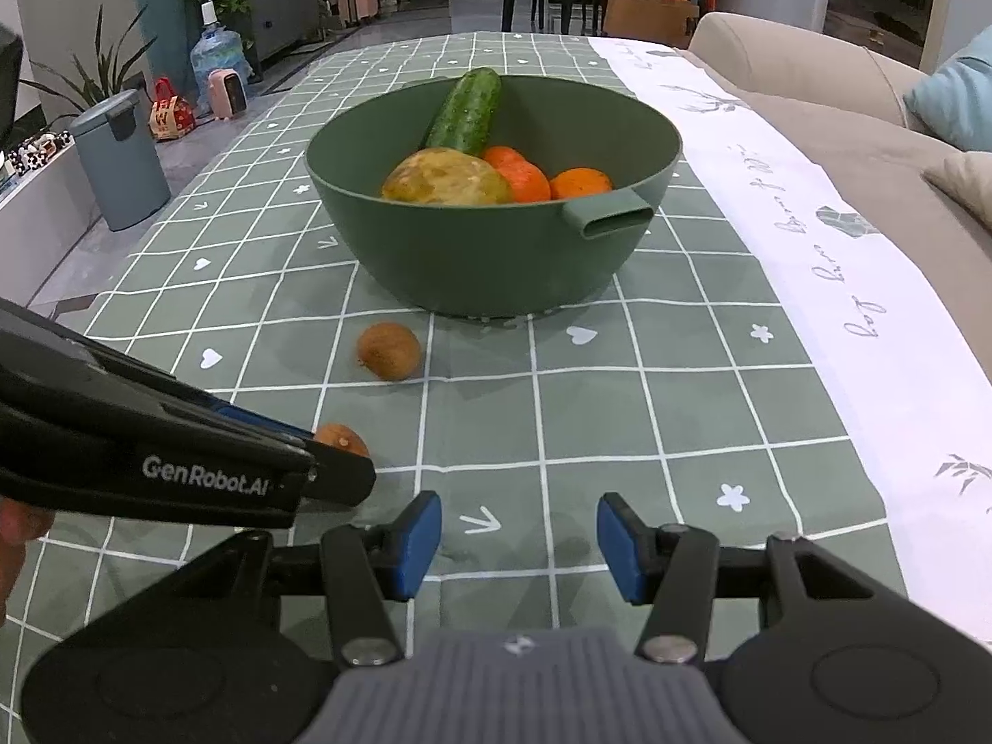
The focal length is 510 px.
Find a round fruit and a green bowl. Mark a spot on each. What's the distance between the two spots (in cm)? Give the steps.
Round fruit: pixel (390, 348), depth: about 21.3 cm
Green bowl: pixel (500, 258), depth: about 19.9 cm
Offset in the image plane: about 5.9 cm
Depth offset = 21.3 - 19.9 = 1.4 cm
Distance = sqrt(offset in the image plane^2 + depth offset^2) = sqrt(5.9^2 + 1.4^2) = 6.1 cm
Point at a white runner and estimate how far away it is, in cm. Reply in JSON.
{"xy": [925, 418], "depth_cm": 21.1}
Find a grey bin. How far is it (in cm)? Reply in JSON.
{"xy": [116, 147], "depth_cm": 99.9}
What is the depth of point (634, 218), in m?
0.19
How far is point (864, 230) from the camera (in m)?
0.34
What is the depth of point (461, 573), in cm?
16.9
